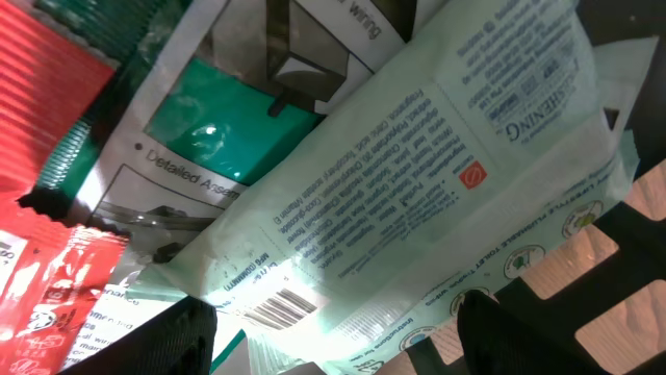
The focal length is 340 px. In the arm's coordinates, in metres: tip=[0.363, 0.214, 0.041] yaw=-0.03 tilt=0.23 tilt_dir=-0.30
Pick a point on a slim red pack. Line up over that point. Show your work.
Slim red pack: at (58, 259)
Where the gripper would land: (332, 307)
Error right in the image ≈ -0.062 m
Error up in the image ≈ 0.024 m
Image right, in the arm's axes = (cos(yaw), sin(yaw)) = (cos(-0.03), sin(-0.03)) = (1.000, -0.030)
Image up, in the arm's axes = (-sin(yaw), cos(yaw)) = (0.030, 1.000)
Move = error right × image right + error up × image up = -0.062 × (1.000, -0.030) + 0.024 × (0.030, 1.000) = (-0.061, 0.026) m
New position = tip + move = (0.363, 0.214) + (-0.061, 0.026) = (0.302, 0.240) m
Distance to move = √((-0.061)² + 0.026²) = 0.066 m
Lined up to begin with (within 0.02 m)? 0.066 ≥ 0.02, so no
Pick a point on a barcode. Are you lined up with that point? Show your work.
Barcode: at (283, 310)
Where the gripper would land: (332, 307)
Error right in the image ≈ -0.013 m
Error up in the image ≈ 0.010 m
Image right, in the arm's axes = (cos(yaw), sin(yaw)) = (cos(-0.03), sin(-0.03)) = (1.000, -0.030)
Image up, in the arm's axes = (-sin(yaw), cos(yaw)) = (0.030, 1.000)
Move = error right × image right + error up × image up = -0.013 × (1.000, -0.030) + 0.010 × (0.030, 1.000) = (-0.013, 0.010) m
New position = tip + move = (0.363, 0.214) + (-0.013, 0.010) = (0.350, 0.224) m
Distance to move = √((-0.013)² + 0.010²) = 0.016 m
Lined up (within 0.02 m)? 0.016 < 0.02, so yes
